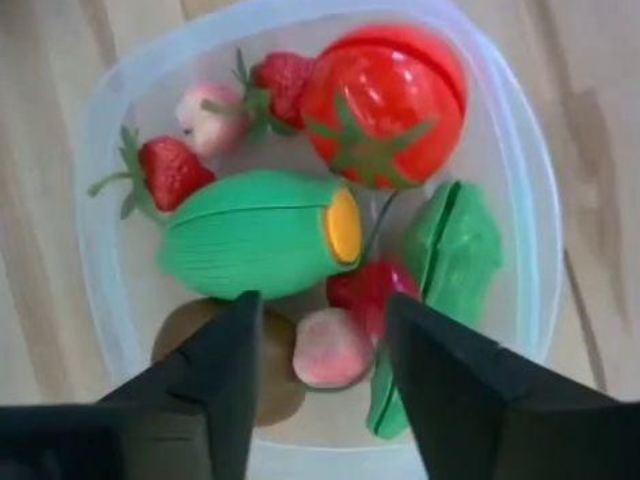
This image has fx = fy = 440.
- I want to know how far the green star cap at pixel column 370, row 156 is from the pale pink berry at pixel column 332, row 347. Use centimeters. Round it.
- I'd say 7 cm.
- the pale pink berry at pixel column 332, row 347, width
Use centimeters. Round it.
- 3 cm wide.
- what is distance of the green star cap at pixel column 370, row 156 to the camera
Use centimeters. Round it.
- 14 cm.
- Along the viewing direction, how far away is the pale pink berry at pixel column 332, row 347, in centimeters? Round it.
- That's 16 cm.
